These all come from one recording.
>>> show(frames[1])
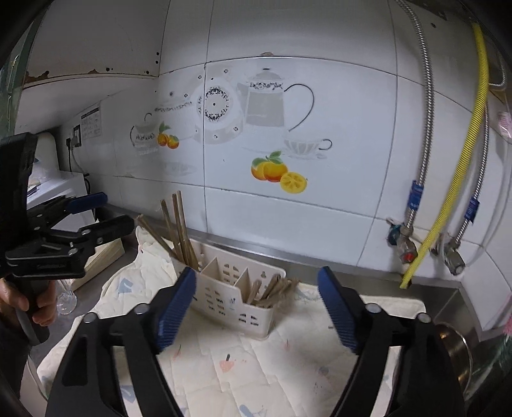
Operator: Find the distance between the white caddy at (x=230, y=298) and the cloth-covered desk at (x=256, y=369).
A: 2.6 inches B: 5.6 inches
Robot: B
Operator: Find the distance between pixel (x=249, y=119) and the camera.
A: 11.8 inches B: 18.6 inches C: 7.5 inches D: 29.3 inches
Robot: A
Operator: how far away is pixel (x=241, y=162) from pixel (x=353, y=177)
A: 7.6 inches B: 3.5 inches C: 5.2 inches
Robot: A
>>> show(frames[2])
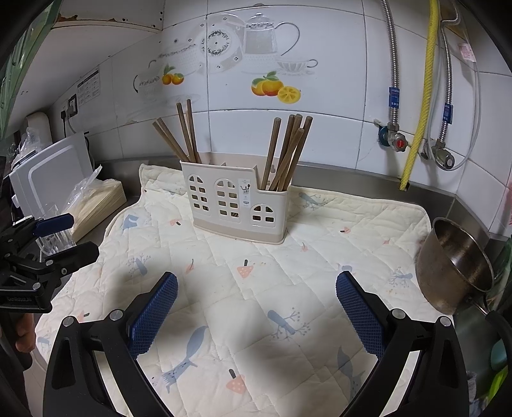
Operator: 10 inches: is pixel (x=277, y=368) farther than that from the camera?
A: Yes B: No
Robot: B
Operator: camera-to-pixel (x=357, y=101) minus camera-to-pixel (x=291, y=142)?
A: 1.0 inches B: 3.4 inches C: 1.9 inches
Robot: B
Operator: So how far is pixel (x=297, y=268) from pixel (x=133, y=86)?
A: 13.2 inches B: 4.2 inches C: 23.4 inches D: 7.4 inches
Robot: C
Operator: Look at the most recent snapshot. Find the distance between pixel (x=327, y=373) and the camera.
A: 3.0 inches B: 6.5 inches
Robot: B
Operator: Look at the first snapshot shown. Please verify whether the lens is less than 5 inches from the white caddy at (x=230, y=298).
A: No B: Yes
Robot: A
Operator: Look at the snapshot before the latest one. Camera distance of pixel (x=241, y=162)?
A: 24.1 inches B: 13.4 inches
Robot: B
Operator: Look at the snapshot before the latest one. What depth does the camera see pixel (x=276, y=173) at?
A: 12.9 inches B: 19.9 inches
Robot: A
